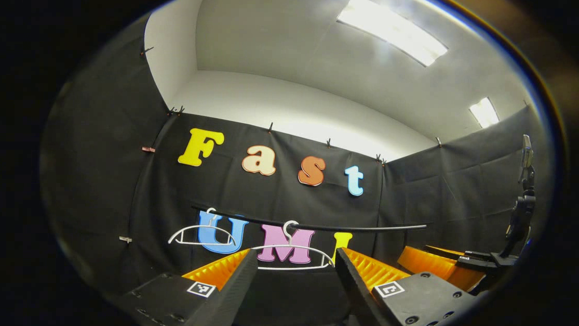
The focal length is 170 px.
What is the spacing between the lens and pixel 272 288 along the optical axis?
2.492 feet

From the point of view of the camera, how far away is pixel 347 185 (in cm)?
117.2

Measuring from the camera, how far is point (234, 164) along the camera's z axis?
1.089 meters

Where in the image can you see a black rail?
(359, 229)

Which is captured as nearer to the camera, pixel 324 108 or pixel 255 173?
pixel 255 173

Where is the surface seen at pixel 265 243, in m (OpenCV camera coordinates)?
(-0.157, 0.557, 0.909)

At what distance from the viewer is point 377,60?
1377 mm

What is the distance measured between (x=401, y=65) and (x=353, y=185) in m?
1.732

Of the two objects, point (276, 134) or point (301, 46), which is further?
point (301, 46)

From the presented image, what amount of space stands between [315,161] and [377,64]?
5.189ft

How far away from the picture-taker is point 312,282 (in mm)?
813

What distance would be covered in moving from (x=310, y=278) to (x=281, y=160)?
0.957m

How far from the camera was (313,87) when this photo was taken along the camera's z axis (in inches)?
86.15

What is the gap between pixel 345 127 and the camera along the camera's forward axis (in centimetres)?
195.3

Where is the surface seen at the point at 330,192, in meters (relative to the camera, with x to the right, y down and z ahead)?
(0.292, 0.234, 1.140)

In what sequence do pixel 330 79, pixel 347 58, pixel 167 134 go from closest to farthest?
pixel 167 134 < pixel 347 58 < pixel 330 79

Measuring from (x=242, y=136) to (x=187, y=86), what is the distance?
1.729 meters

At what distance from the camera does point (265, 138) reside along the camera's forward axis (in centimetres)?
124.8
